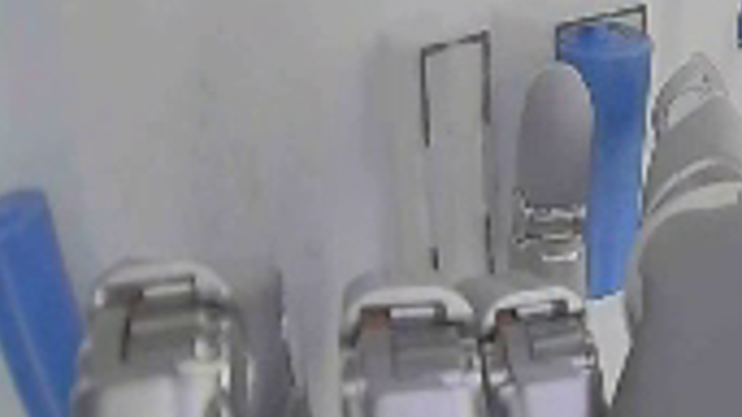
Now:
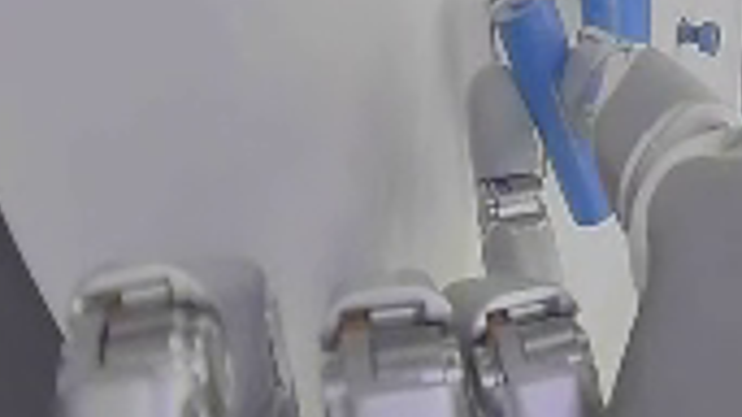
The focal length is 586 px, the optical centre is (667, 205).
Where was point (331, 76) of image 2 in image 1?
[203, 105]
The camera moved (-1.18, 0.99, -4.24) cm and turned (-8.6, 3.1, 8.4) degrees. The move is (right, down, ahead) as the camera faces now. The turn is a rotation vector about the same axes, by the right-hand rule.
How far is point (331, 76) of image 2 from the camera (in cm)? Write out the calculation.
Same point in image 1: (203, 105)
Lens distortion: too large to triangulate
Depth ~ 11.9 cm
